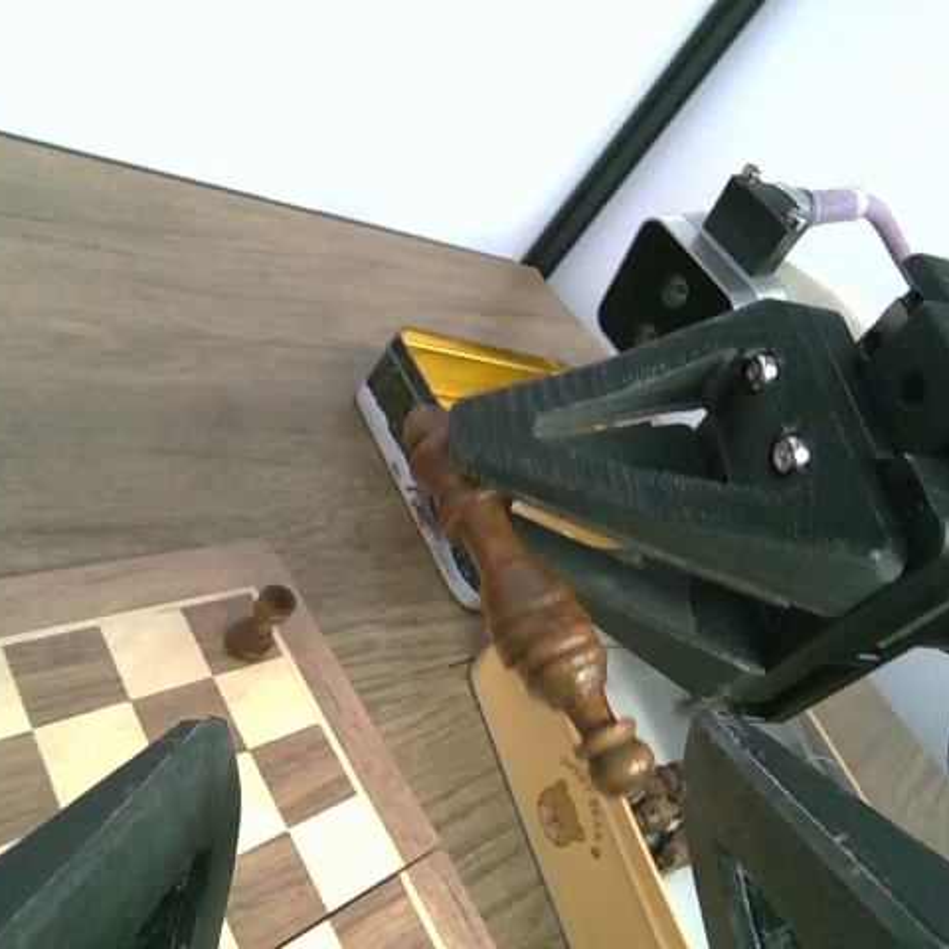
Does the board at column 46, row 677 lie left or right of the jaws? Left
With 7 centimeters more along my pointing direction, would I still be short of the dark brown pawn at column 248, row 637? Yes
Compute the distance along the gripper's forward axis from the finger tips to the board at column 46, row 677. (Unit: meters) About 0.123 meters
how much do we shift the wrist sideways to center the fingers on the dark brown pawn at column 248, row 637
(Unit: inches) Left by 3.0 inches
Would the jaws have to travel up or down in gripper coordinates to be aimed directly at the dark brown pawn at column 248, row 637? Down
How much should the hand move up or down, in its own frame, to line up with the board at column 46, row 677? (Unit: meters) Down by 0.087 meters
